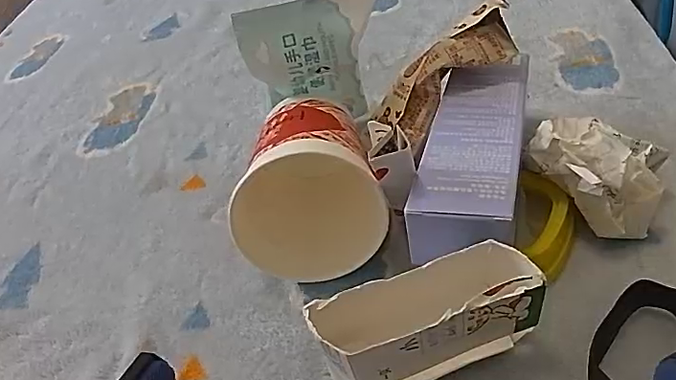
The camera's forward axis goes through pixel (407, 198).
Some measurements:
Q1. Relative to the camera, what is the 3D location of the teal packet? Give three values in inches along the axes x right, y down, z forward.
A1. -2.3, -3.2, 11.2

